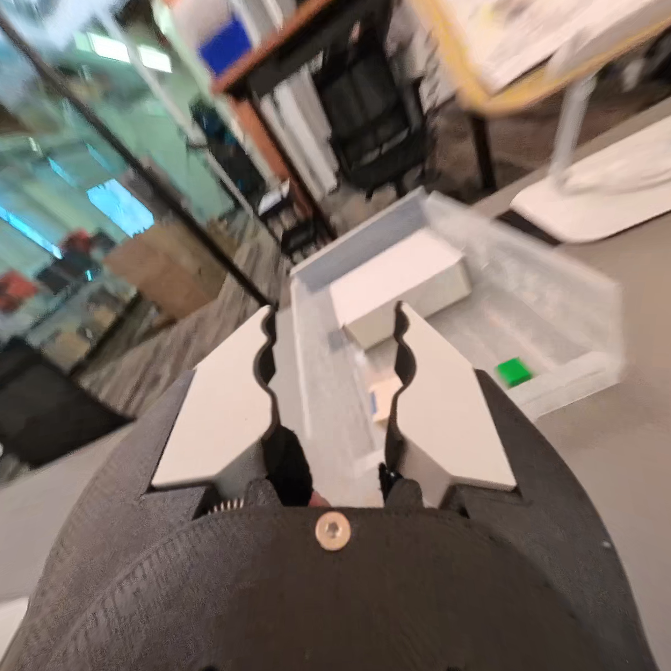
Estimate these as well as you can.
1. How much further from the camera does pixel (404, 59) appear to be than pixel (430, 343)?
194 cm
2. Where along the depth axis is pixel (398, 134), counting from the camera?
184 cm
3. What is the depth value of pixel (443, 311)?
35 cm
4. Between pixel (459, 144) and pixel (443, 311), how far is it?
304 cm
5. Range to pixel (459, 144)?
262 cm
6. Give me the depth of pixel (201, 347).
255 cm
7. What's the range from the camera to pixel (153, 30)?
292 cm
